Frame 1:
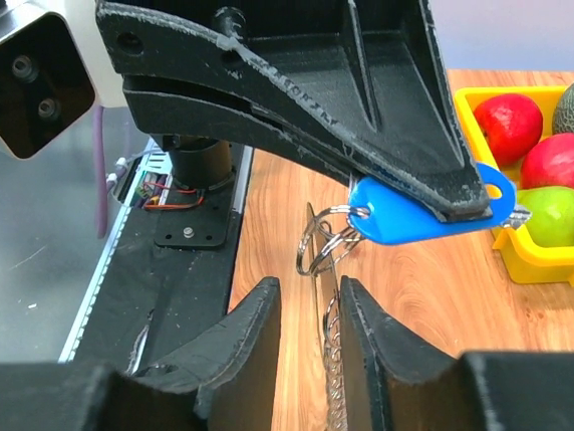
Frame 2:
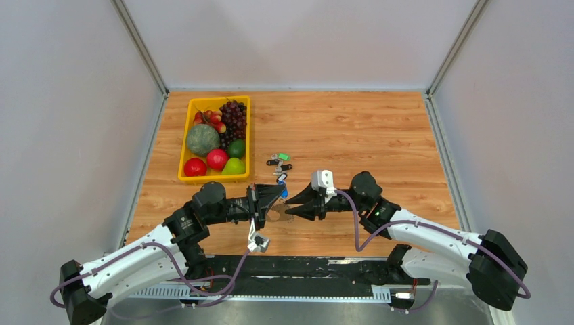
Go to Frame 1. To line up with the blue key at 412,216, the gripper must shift right.
